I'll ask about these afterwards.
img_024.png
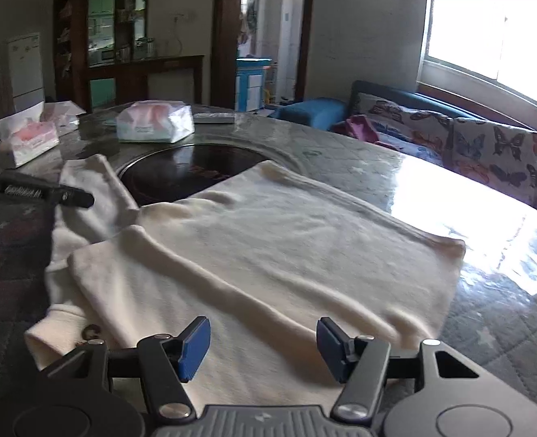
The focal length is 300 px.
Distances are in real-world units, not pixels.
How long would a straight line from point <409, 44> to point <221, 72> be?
155.5 centimeters.
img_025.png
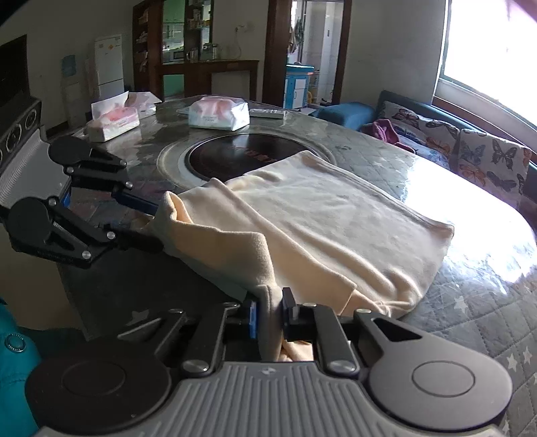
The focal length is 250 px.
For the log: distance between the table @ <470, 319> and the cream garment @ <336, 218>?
20.1 centimeters.
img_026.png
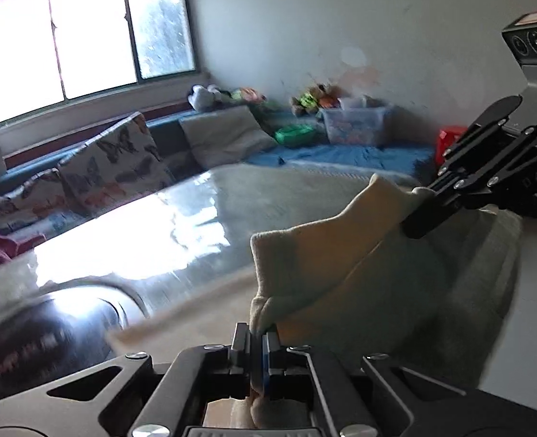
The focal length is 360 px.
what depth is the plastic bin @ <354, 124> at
219.5 centimeters.
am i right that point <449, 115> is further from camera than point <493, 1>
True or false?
True.
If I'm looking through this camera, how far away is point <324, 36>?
235.3 centimeters.
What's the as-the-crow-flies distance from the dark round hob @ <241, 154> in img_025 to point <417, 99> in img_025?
187.6 centimeters.
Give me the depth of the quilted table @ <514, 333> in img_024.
19.3 centimeters.
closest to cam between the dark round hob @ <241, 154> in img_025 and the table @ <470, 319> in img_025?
The table.
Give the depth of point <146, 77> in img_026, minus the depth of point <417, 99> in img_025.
146.7 centimeters.
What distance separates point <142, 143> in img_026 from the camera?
205.4 centimeters.
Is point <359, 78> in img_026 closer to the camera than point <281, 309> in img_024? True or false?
False.
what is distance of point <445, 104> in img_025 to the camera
152.4 centimeters.
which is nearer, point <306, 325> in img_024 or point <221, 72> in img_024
Point <306, 325> in img_024.
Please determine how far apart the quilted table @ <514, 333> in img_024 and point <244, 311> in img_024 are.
24.9 centimeters.
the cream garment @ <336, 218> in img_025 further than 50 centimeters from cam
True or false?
False.
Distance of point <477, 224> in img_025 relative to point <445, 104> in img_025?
198.6 centimeters.
